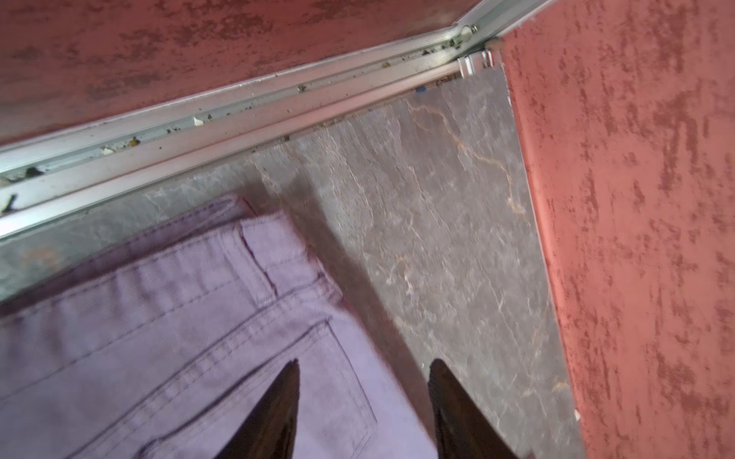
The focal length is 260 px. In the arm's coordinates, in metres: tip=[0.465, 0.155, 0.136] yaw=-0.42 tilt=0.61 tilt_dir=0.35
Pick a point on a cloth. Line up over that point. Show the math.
Cloth: pixel (144, 359)
Spot straight below the gripper: (293, 291)
Offset right in the picture ≈ -0.093 m
Offset up in the picture ≈ -0.028 m
Picture right, in the arm's axes = (cos(yaw), sin(yaw)) = (cos(-0.42), sin(-0.42)) = (0.913, -0.408)
Picture up, in the arm's axes = (-sin(yaw), cos(yaw)) = (0.408, 0.913)
Move = offset right × picture right + offset up × picture up = -0.093 × (0.913, -0.408) + (-0.028) × (0.408, 0.913) = (-0.096, 0.012) m
New position = tip + move = (0.465, 0.155) + (-0.096, 0.012) = (0.369, 0.167) m
Length of the move = √((-0.096)² + 0.012²) = 0.097 m
Lined up before the move (within 0.02 m)? 0.097 ≥ 0.02, so no
